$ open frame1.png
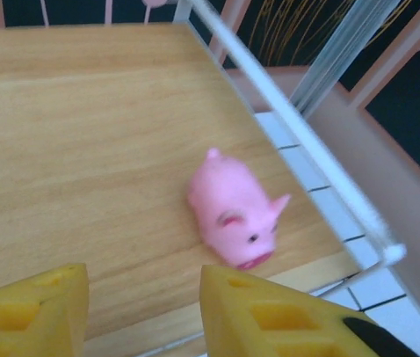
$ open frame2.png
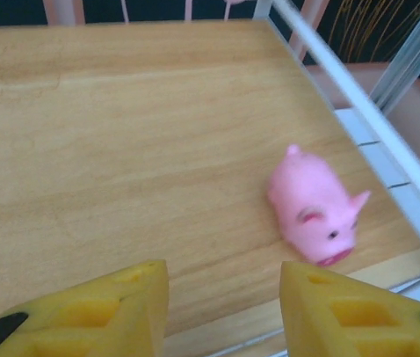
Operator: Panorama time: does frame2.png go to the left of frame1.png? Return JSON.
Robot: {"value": "yes"}
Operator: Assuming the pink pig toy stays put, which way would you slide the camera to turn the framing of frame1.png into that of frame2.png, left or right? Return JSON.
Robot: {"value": "left"}
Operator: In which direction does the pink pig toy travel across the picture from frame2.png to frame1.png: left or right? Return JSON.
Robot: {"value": "left"}
